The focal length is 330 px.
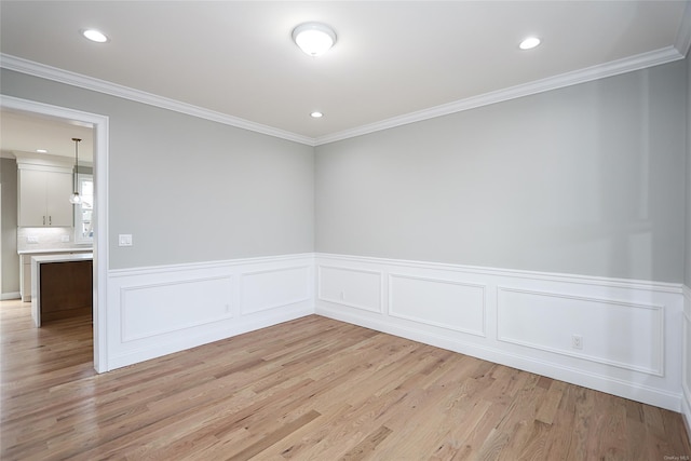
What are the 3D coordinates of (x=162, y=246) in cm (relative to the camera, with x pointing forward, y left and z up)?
(354, 198, -17)

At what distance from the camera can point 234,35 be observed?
231cm

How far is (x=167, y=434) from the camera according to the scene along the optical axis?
221 cm

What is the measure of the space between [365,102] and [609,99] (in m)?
2.19

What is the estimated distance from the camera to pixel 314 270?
17.0 ft

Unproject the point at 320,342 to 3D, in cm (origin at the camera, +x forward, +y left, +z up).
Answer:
(391, 30, -134)

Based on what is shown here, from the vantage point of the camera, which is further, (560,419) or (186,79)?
(186,79)

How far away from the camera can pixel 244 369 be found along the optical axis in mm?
3186

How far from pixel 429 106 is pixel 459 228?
1418mm

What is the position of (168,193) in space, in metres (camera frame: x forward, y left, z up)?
(3.58, 1.93, 0.40)

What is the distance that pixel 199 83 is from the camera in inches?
122

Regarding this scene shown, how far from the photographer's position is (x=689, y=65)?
2.33m

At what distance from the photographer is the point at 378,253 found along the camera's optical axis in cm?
440

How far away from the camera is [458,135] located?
11.9 feet

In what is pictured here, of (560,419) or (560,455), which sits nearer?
(560,455)

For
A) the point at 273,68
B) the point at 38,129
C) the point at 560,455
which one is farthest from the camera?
the point at 38,129

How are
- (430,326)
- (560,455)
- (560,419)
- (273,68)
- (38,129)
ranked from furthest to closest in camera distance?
(38,129)
(430,326)
(273,68)
(560,419)
(560,455)

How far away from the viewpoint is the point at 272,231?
462cm

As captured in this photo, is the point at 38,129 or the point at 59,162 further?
the point at 59,162

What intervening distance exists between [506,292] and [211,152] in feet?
11.9

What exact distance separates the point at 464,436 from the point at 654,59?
316 centimetres

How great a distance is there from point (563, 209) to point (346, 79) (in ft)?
7.58

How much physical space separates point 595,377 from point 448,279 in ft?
4.93
